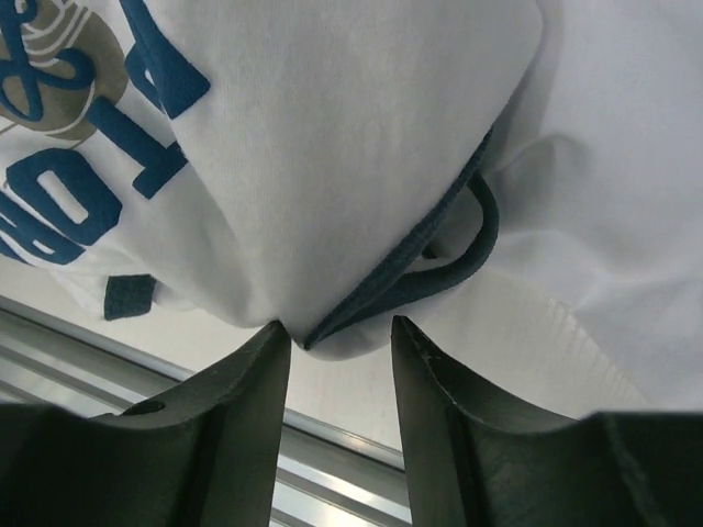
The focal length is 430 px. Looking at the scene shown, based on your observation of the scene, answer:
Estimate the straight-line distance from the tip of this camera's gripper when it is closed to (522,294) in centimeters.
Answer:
7.7

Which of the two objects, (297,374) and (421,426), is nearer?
(421,426)

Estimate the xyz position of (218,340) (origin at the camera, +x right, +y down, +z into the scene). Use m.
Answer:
(-0.072, 0.040, 0.233)

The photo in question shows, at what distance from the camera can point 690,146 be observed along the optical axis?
5.38 inches

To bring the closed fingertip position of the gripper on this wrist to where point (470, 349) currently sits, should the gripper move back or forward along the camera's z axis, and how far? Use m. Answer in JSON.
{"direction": "forward", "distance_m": 0.037}

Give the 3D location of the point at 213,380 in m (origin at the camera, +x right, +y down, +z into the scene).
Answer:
(-0.029, 0.024, 0.090)

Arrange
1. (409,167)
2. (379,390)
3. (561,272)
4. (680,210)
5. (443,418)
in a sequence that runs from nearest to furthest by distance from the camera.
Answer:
(443,418) → (409,167) → (680,210) → (561,272) → (379,390)

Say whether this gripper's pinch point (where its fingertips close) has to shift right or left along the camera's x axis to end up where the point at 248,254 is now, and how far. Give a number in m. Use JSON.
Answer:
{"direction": "left", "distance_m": 0.023}

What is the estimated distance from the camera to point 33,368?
0.29 meters

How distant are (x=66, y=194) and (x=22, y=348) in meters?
0.26

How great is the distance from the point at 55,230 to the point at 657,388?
0.21 m

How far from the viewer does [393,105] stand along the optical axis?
0.315ft

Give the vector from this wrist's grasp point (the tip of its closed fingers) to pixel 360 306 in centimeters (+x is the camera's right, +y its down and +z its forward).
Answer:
(0.6, -0.9, -2.6)

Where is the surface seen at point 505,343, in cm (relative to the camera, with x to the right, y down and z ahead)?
(6.5, 3.2, 18.0)

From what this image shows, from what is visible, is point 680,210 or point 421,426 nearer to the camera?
point 421,426

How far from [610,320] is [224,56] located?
0.16 meters

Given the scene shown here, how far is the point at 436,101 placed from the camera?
9.9 centimetres

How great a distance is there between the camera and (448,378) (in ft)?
0.30

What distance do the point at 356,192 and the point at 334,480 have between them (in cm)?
18.3

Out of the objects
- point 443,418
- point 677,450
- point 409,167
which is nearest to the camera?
point 677,450

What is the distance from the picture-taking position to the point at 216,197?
10.5 centimetres

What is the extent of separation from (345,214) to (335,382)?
0.419 ft

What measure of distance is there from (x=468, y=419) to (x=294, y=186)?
64mm

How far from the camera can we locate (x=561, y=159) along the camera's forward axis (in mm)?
142

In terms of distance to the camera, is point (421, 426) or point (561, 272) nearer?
point (421, 426)

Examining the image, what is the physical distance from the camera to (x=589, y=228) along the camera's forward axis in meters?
0.15

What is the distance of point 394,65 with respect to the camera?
0.09 meters
